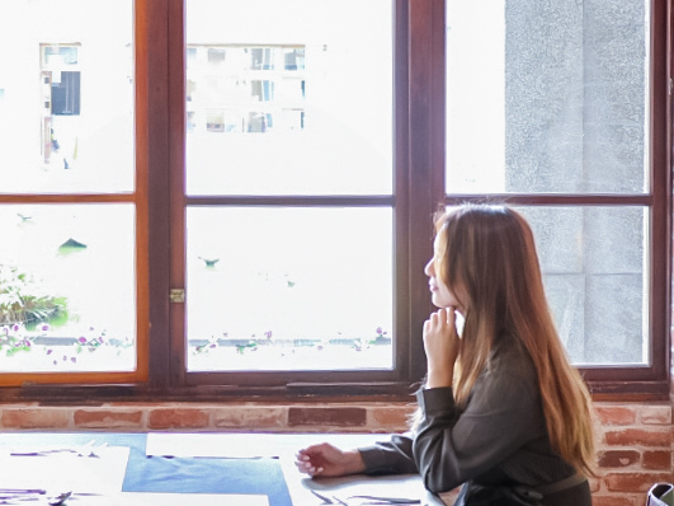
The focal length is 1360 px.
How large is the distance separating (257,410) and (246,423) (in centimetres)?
5

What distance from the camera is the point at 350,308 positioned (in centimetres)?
385

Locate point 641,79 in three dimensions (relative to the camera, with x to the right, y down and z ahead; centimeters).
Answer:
(85, -48, 393)

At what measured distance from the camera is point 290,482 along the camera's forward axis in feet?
9.39

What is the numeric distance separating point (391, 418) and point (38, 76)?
1.35m

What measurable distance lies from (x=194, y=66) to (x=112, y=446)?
1172 mm

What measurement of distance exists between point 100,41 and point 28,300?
29.3 inches

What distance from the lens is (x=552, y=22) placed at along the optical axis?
3895mm

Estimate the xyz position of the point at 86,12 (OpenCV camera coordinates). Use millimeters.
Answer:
(-689, -663, 3743)

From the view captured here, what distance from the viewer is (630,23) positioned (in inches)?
155

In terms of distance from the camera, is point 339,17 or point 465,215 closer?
point 465,215

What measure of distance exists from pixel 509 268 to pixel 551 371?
0.23 meters

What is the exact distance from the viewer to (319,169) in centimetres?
384

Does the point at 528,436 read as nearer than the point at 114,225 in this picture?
Yes

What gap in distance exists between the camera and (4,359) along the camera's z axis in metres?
3.74

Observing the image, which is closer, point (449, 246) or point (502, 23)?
point (449, 246)

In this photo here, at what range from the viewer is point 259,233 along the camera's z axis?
12.5 feet

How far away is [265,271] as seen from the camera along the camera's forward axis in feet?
12.6

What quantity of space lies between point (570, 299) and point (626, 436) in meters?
0.42

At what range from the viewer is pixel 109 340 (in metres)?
3.77

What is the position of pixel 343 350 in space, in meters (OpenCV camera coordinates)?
(0.02, 0.27, 3.85)
